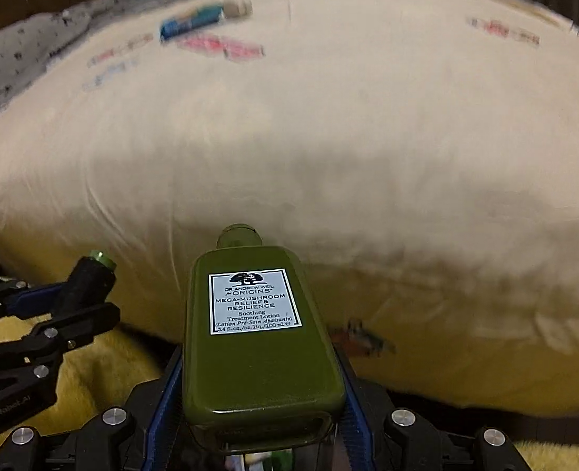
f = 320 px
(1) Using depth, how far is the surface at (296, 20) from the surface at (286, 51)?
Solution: About 12.1 cm.
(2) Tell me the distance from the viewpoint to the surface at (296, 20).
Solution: About 31.7 cm.
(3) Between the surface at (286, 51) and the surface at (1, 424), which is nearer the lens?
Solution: The surface at (1, 424).
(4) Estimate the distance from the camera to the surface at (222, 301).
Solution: About 10.8 cm.
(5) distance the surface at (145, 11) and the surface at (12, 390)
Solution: About 96.3 cm.
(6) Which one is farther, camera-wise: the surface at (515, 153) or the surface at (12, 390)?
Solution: The surface at (515, 153).
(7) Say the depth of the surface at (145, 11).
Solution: About 68.2 cm.
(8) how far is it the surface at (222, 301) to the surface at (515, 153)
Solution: About 16.2 cm.
